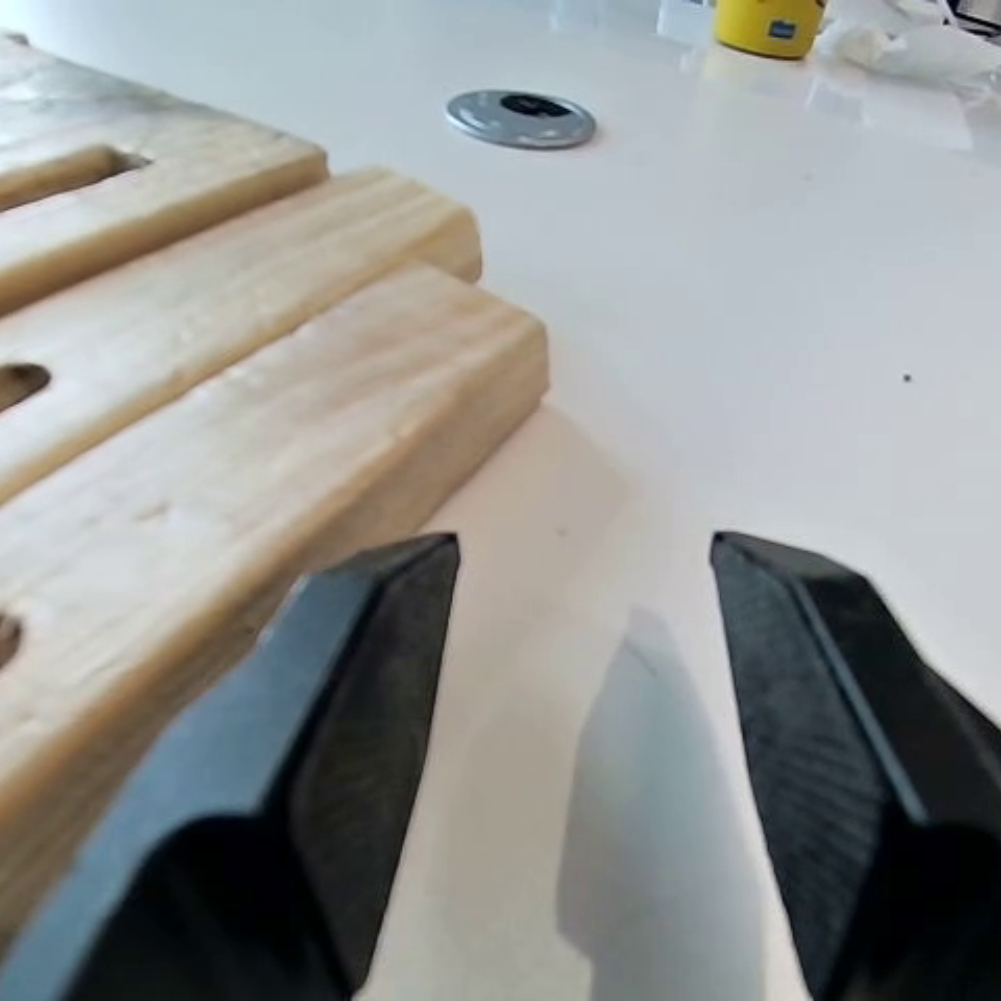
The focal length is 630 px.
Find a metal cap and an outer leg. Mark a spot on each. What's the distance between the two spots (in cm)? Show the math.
Metal cap: at (520, 115), depth: about 25.4 cm
Outer leg: at (247, 459), depth: about 9.2 cm
Offset across the image: about 15.8 cm
Depth offset = 25.4 - 9.2 = 16.2 cm
Straight-line distance = sqrt(offset across the image^2 + depth offset^2) = sqrt(15.8^2 + 16.2^2) = 22.6 cm
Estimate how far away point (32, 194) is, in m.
0.128
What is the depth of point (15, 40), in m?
0.175
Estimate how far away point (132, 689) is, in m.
0.069
